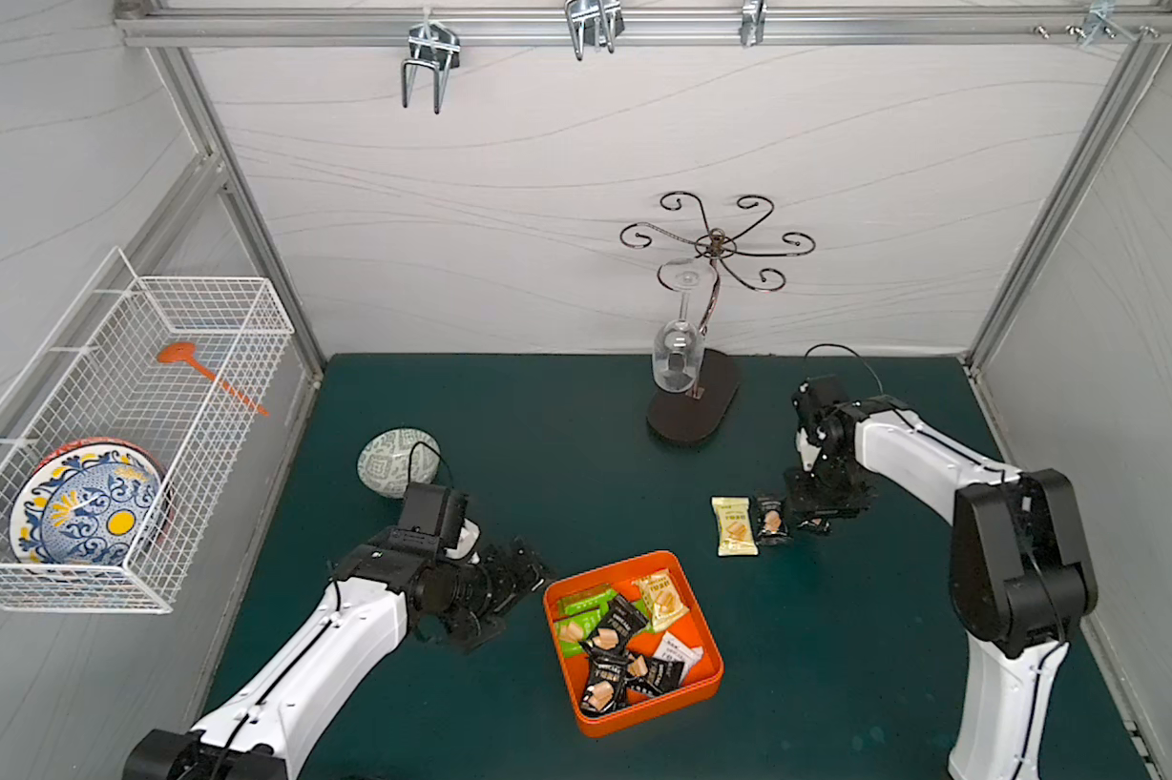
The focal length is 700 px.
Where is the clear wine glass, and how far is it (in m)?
(680, 350), 0.966 m
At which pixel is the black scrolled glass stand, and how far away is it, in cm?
(686, 417), 115.3 cm
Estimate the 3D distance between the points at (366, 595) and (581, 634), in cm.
38.1
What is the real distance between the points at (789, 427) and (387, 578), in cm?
73.5
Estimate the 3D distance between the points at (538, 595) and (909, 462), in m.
0.415
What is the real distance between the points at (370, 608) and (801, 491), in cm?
55.9
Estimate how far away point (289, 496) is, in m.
1.058
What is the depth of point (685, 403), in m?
1.158
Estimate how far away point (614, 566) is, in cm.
91.3
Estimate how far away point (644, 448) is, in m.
1.141
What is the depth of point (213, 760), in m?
0.434
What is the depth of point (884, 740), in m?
0.830
